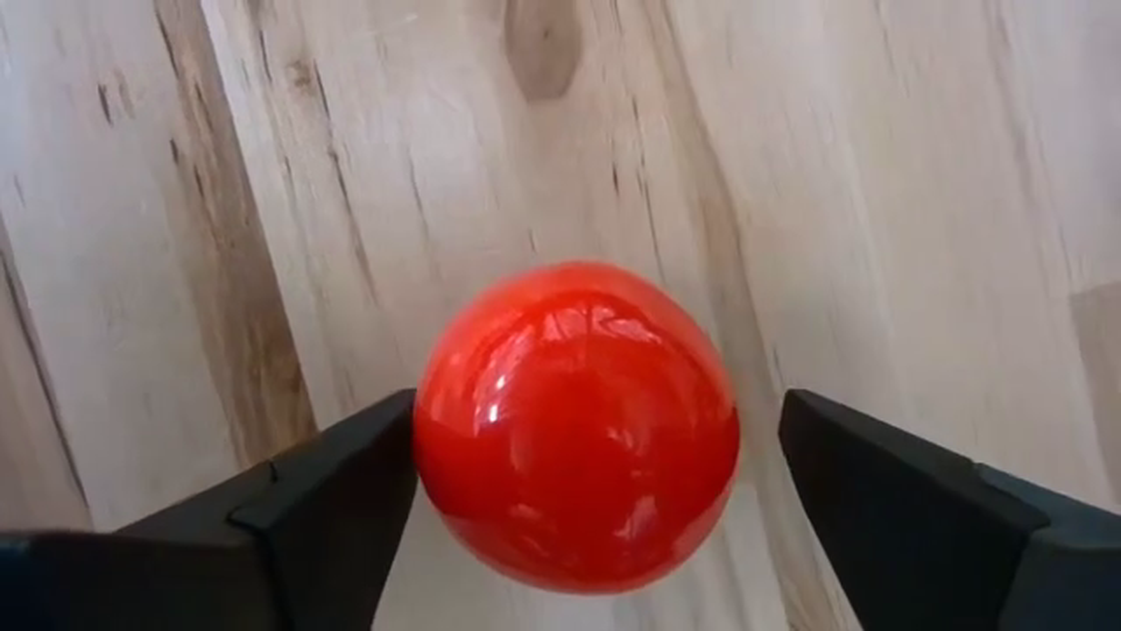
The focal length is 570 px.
The range from the camera to the red ball located at <578, 423> is 8.1 centimetres.
The true width of the red ball located at <578, 423> is 5.3 centimetres.
